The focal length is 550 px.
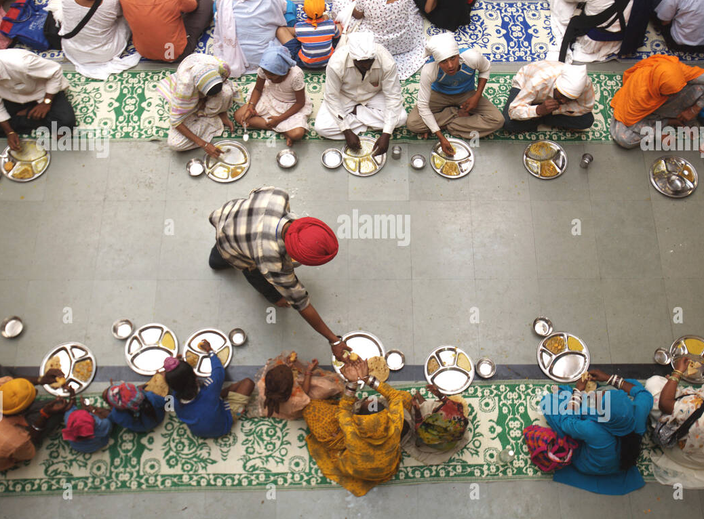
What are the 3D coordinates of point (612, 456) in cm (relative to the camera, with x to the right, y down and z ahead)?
(187, 141, 386)

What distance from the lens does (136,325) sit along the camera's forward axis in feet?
15.2

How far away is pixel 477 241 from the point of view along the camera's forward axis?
15.9 feet

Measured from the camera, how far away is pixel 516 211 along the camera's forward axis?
16.2 feet

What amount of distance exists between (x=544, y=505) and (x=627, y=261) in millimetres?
2194

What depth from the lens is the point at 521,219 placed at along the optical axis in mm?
4923

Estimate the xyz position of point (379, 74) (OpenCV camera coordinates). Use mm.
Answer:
(239, -1598, 4732)

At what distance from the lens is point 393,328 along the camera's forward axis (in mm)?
4603

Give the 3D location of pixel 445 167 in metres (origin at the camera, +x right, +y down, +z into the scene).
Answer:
(0.87, -0.86, 5.05)

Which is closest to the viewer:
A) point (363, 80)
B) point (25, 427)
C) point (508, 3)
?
point (25, 427)

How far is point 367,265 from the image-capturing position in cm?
478

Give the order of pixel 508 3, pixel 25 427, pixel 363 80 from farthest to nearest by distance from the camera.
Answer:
pixel 508 3 → pixel 363 80 → pixel 25 427

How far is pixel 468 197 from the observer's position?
498 cm

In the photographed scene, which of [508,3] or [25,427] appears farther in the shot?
[508,3]

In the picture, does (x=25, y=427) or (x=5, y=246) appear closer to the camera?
(x=25, y=427)

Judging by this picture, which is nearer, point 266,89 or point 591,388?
point 591,388

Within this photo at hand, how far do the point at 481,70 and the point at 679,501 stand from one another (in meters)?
3.81

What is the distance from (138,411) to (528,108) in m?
4.05

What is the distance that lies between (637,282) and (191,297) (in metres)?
3.86

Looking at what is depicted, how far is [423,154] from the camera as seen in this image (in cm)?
512

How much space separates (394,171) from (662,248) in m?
2.50

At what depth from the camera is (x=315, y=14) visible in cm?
505

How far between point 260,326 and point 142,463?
1.35 m
